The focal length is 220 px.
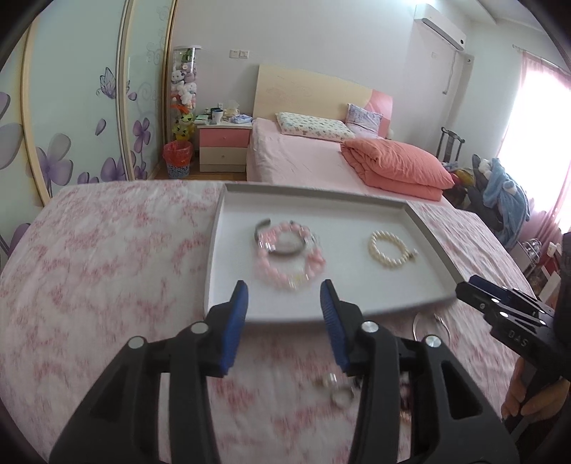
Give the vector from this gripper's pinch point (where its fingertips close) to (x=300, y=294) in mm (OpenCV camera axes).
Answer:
(16, 30, 92)

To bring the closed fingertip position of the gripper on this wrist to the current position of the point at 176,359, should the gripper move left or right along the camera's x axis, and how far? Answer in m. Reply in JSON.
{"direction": "left", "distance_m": 0.036}

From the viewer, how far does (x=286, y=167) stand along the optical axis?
1173mm

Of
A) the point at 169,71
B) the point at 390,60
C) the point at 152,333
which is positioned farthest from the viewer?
the point at 390,60

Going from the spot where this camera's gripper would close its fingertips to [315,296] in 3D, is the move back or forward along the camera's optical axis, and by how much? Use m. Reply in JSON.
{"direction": "forward", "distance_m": 0.093}

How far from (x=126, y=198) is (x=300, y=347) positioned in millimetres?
340

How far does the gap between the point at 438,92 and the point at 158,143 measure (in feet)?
11.00

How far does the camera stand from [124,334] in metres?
0.15

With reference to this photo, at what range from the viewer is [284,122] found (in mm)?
1638

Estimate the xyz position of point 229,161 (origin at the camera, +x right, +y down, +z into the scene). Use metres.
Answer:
(-0.493, -0.638, 1.839)

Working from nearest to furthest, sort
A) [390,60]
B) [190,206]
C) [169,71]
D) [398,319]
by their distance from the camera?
[398,319], [190,206], [169,71], [390,60]

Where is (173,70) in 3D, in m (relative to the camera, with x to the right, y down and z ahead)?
(-0.941, -1.372, 1.296)

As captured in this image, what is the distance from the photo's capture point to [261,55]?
1.52 metres

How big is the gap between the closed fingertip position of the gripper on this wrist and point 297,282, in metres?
0.10

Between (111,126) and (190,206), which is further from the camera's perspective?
(111,126)

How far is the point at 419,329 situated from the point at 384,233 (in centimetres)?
16.1

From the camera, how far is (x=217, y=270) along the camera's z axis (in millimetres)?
226

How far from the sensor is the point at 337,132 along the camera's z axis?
1663 mm

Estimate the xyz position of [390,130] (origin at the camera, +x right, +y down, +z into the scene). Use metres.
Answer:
(1.229, -1.198, 2.142)

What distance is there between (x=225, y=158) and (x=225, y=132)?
0.24 m

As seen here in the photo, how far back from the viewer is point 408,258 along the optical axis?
0.961 feet

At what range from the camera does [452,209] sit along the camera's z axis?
0.50 meters

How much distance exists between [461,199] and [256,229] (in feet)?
8.42

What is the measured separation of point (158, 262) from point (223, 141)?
1744mm

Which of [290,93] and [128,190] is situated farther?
[290,93]

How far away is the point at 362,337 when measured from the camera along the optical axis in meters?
0.07

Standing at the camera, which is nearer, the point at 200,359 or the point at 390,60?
the point at 200,359
